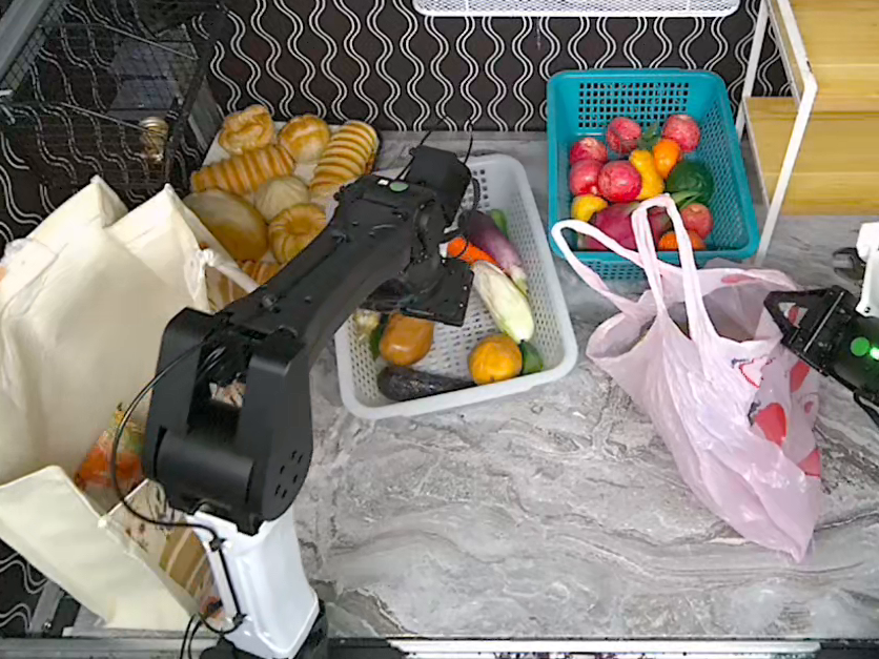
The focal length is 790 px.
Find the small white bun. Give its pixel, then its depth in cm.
(274, 196), 109.1 cm
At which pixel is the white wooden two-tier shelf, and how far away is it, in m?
(861, 100), 0.805 m
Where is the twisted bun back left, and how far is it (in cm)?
(245, 128), 118.0 cm
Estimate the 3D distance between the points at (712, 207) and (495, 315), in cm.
34.8
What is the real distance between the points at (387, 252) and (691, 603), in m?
0.49
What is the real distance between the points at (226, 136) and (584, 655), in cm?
85.2
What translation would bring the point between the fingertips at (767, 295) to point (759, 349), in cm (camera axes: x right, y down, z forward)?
-1.7, 4.4, -3.6
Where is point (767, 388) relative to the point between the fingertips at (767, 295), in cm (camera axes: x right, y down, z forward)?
1.2, 9.6, 4.4
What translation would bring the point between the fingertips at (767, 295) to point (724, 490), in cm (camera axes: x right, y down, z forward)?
-3.1, 19.5, 3.6
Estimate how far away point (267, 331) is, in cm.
51.4
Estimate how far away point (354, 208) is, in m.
0.66
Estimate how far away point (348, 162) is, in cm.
115.2
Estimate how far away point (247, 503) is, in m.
0.50
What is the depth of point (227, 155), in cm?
117.4
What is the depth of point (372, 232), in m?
0.63
